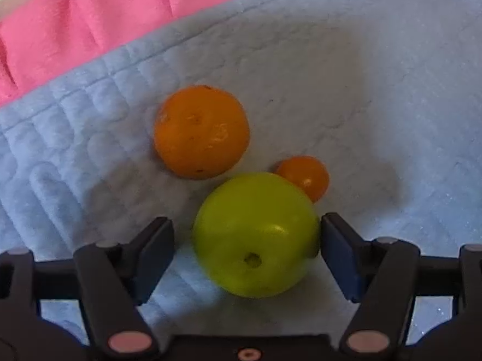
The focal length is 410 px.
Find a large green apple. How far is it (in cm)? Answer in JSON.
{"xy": [255, 234], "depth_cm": 13.4}
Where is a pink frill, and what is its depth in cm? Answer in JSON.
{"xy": [116, 6], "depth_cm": 20.9}
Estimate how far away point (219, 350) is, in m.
0.059
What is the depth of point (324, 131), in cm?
21.8
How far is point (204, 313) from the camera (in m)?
0.150
